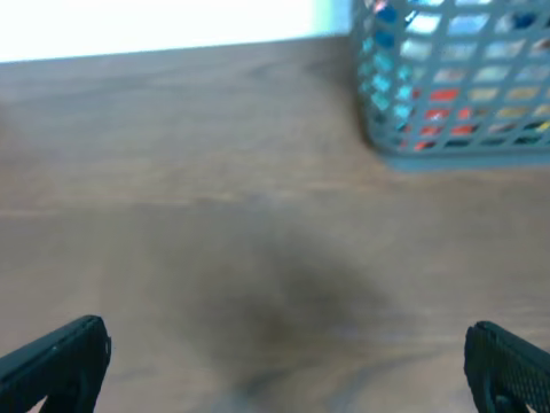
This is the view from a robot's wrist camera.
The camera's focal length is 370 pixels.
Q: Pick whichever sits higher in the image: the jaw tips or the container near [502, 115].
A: the container near [502, 115]
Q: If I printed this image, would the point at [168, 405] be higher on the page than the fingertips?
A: no
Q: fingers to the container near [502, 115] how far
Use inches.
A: about 14.4 inches
